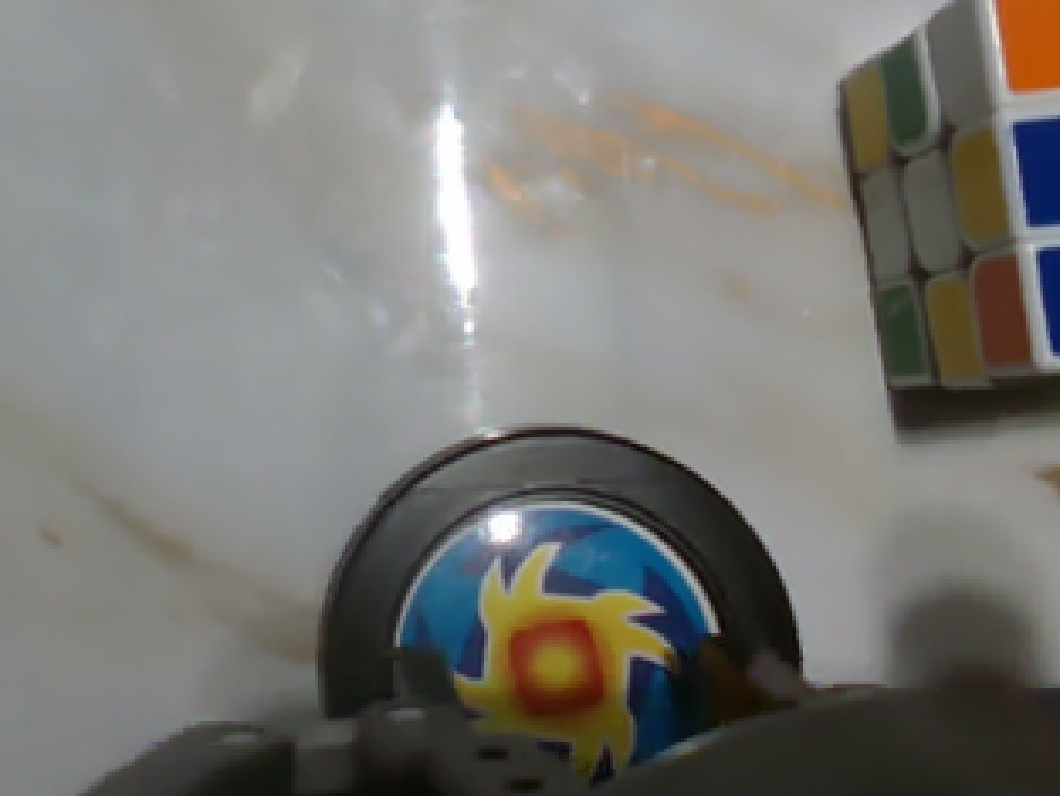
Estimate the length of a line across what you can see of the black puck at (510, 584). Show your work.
Real size ≈ 7.0 cm
Opposite edges: (350, 547), (798, 653)
Size in the image = sqrt((798 - 350)^2 + (653 - 547)^2) = 460 px
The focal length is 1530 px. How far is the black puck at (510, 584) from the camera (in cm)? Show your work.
Depth = focal length * real size / size in the image = 1530 * 7.0 / 460 = 23.3 cm
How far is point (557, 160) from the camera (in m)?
0.27
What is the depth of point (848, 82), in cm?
26.2
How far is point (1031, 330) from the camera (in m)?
0.21
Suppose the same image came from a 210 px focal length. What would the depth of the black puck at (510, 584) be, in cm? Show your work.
Depth = focal length * real size / size in the image = 210 * 7.0 / 460 = 3.2 cm
